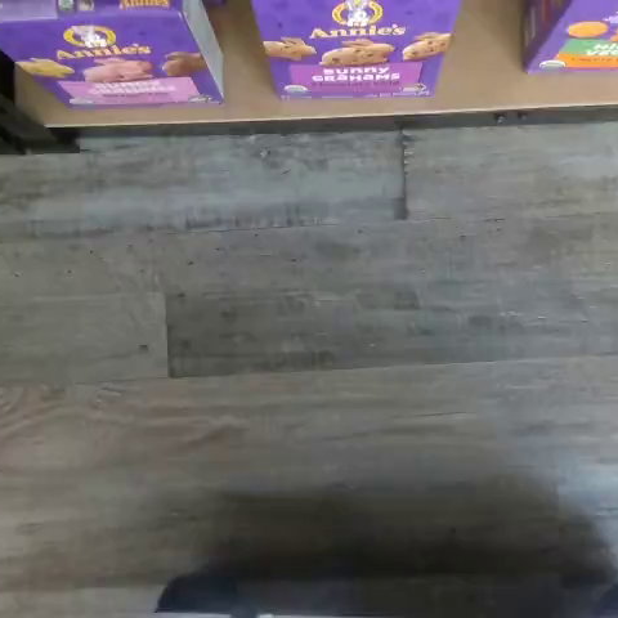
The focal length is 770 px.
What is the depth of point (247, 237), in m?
0.76
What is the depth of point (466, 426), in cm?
73.9
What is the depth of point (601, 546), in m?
0.73
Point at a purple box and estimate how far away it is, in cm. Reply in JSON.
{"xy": [98, 52], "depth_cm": 55.5}
